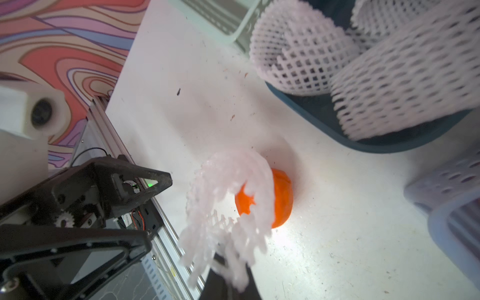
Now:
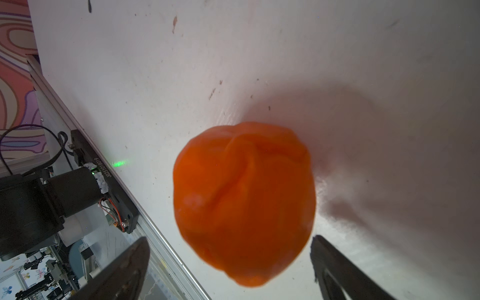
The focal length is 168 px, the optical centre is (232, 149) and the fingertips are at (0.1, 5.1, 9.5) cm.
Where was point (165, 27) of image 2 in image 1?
[226, 117]
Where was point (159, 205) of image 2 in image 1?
[183, 215]
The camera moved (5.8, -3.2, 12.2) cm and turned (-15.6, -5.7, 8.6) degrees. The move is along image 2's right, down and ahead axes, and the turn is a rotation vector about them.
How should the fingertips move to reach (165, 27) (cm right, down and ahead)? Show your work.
Match in image 1: (226, 117)
Lens distortion: small
With the camera's turn undone = (226, 117) rotated by (15.6, 5.7, -8.6) degrees = (234, 66)
Parallax in x = 234 − 165 = 69 px
Pixels from centre = 234 − 232 = 2 px
Depth = (focal length × move right − pixels from centre × move ahead) ÷ parallax = (168 × 5.8 − 2 × 12.2) ÷ 69 = (974.4 − 24.4) ÷ 69 = 950 ÷ 69 = 13.8 cm
Right of the camera ≈ -5.5 cm
Down from the camera ≈ -9.4 cm
Offset = (right, down, depth) − fingertips = (-5.5, -9.4, 13.8) − (0.1, 5.1, 9.5) = (-5.6, -14.5, 4.3) cm
Between the fingers? no
